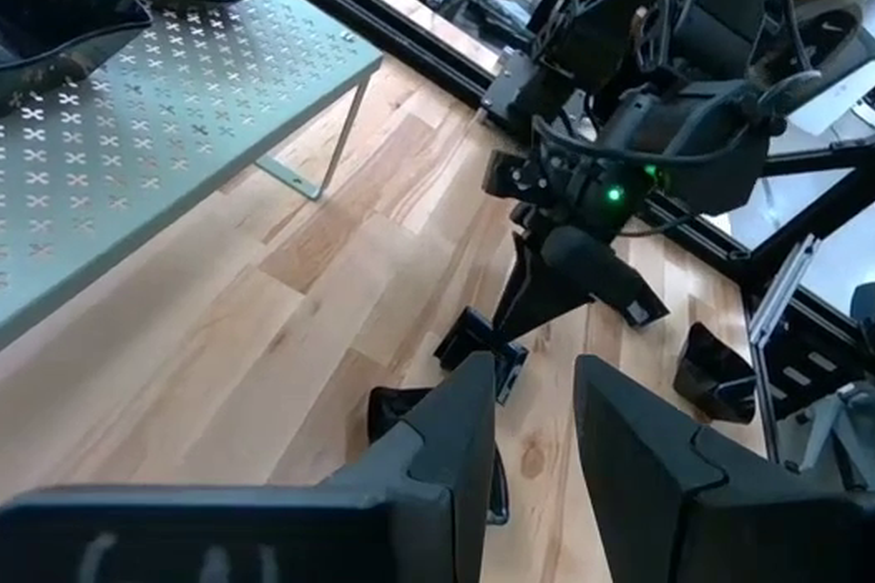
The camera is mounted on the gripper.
What's the approach-axis offset to the glossy black wavy-edged plate near <43, 32> from the fingertips? I need it in m.
Answer:
0.134 m.
The glossy black wavy-edged plate near <43, 32>: does the gripper go up or down in its camera picture to point straight at it?
Answer:
Up.
Camera view: the glossy black wavy-edged plate near <43, 32> left or right of the gripper?
Answer:
Left.
